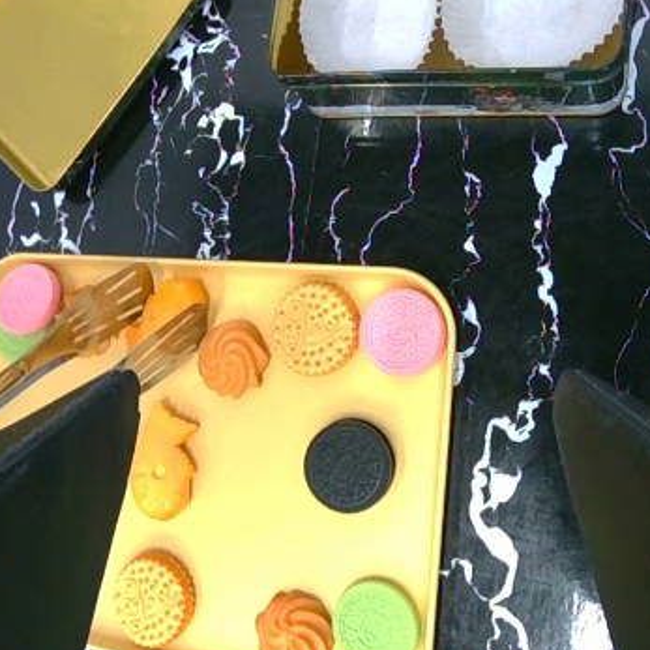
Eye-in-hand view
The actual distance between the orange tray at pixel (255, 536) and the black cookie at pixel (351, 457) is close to 0.074 m.
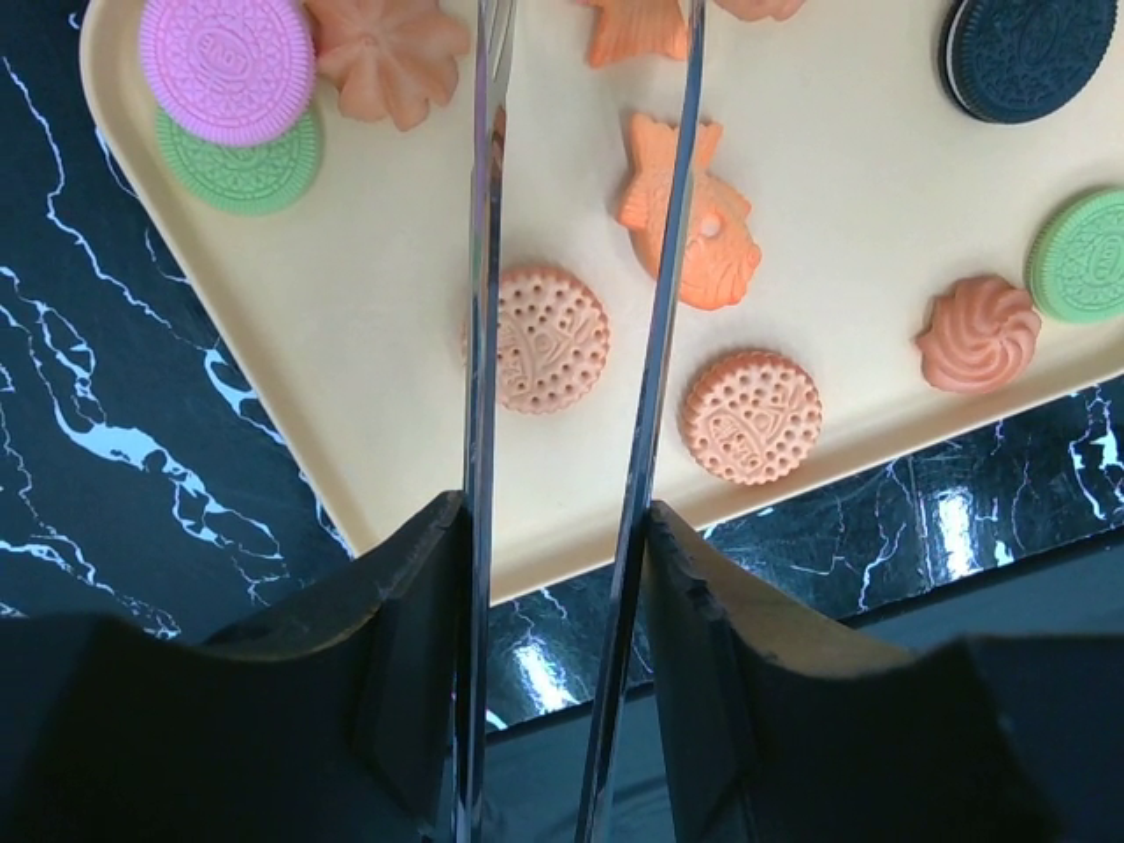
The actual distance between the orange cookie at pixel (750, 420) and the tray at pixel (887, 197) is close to 0.084 m.
